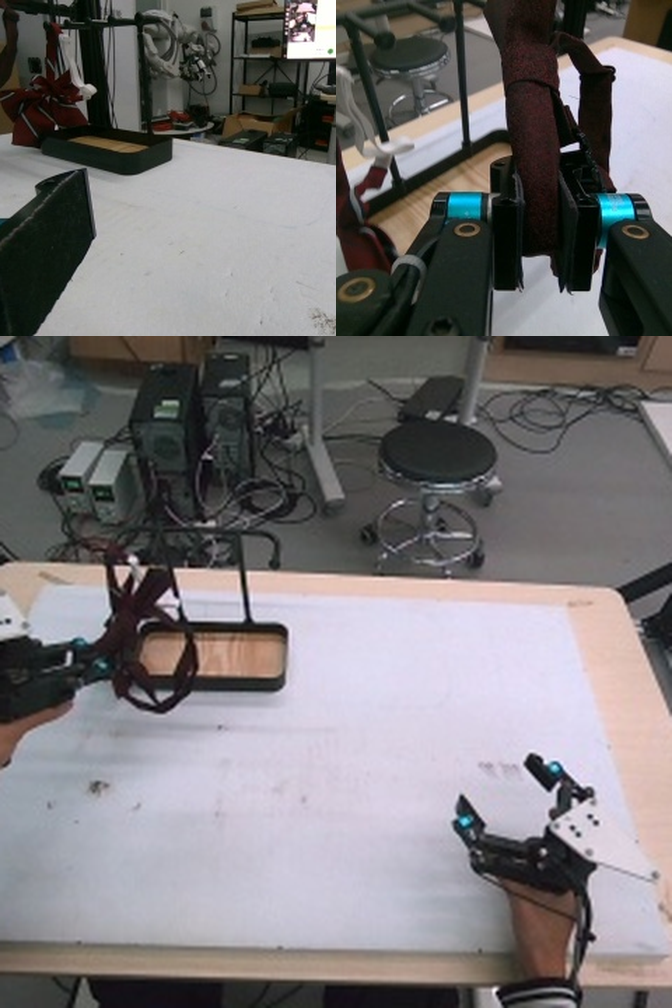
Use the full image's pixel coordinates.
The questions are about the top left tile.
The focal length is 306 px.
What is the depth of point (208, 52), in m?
3.137
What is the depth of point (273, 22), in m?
3.083
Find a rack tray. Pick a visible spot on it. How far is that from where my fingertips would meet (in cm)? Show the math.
Where the fingertips would meet: pixel (228, 185), depth ≈ 11.2 cm
Rack tray: pixel (107, 150), depth ≈ 38.6 cm
Forward = object depth - fingertip depth = 38.6 - 11.2 = 27.4 cm
Right of the fingertips ≈ -13.2 cm
Down from the fingertips ≈ -2.8 cm
Distance = √(forward² + right² + down²) = √(27.4² + (-13.2)² + (-2.8)²) = 30.5 cm
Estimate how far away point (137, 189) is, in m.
0.340
